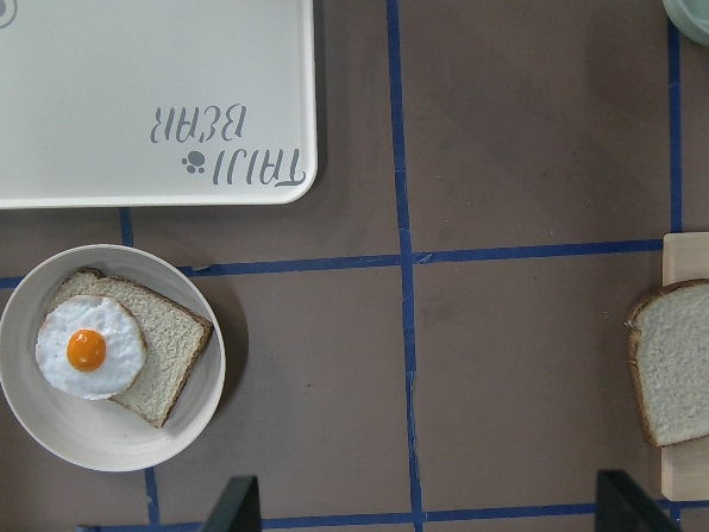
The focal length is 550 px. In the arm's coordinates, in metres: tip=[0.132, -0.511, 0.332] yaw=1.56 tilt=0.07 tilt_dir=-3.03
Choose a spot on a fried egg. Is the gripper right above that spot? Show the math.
Fried egg: pixel (91, 345)
Spot straight below the gripper: (401, 336)
Offset right in the image ≈ -0.260 m
Offset up in the image ≈ 0.001 m
Image right, in the arm's axes = (cos(yaw), sin(yaw)) = (cos(1.56), sin(1.56)) = (0.011, 1.000)
Image up, in the arm's axes = (-sin(yaw), cos(yaw)) = (-1.000, 0.011)
Move = offset right * image right + offset up * image up = -0.260 * (0.011, 1.000) + 0.001 * (-1.000, 0.011) = (-0.004, -0.260) m
New position = tip + move = (0.132, -0.511) + (-0.004, -0.260) = (0.128, -0.771) m
Distance to move = sqrt((-0.004)^2 + (-0.260)^2) = 0.260 m
Lined up (within 0.02 m)? 0.260 >= 0.02, so no
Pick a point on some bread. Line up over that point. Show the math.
Bread: pixel (694, 357)
Spot straight below the gripper: (401, 336)
Offset right in the image ≈ 0.247 m
Offset up in the image ≈ -0.020 m
Image right, in the arm's axes = (cos(yaw), sin(yaw)) = (cos(1.56), sin(1.56)) = (0.011, 1.000)
Image up, in the arm's axes = (-sin(yaw), cos(yaw)) = (-1.000, 0.011)
Move = offset right * image right + offset up * image up = 0.247 * (0.011, 1.000) + (-0.020) * (-1.000, 0.011) = (0.023, 0.247) m
New position = tip + move = (0.132, -0.511) + (0.023, 0.247) = (0.155, -0.264) m
Distance to move = sqrt(0.023^2 + 0.247^2) = 0.248 m
Lined up before the move (within 0.02 m)? 0.248 >= 0.02, so no
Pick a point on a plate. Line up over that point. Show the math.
Plate: pixel (96, 435)
Spot straight below the gripper: (401, 336)
Offset right in the image ≈ -0.276 m
Offset up in the image ≈ -0.084 m
Image right, in the arm's axes = (cos(yaw), sin(yaw)) = (cos(1.56), sin(1.56)) = (0.011, 1.000)
Image up, in the arm's axes = (-sin(yaw), cos(yaw)) = (-1.000, 0.011)
Move = offset right * image right + offset up * image up = -0.276 * (0.011, 1.000) + (-0.084) * (-1.000, 0.011) = (0.081, -0.277) m
New position = tip + move = (0.132, -0.511) + (0.081, -0.277) = (0.213, -0.788) m
Distance to move = sqrt(0.081^2 + (-0.277)^2) = 0.289 m
Lined up before the move (within 0.02 m)? 0.289 >= 0.02, so no
